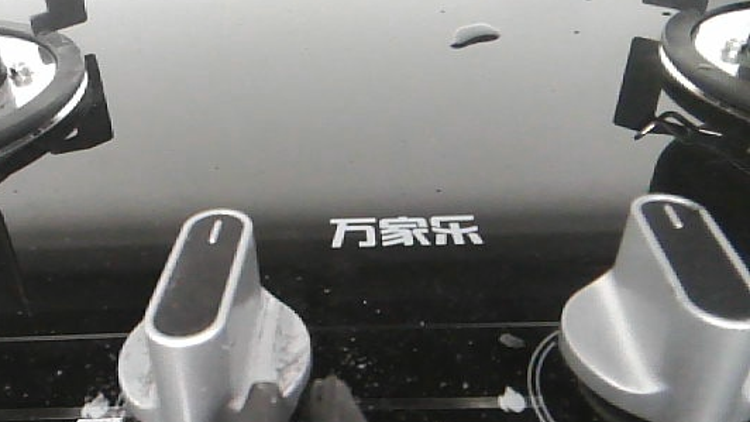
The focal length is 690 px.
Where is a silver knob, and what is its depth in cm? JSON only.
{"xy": [216, 336], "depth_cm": 13.3}
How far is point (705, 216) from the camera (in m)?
0.149
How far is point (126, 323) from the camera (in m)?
0.195
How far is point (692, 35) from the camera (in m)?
0.326
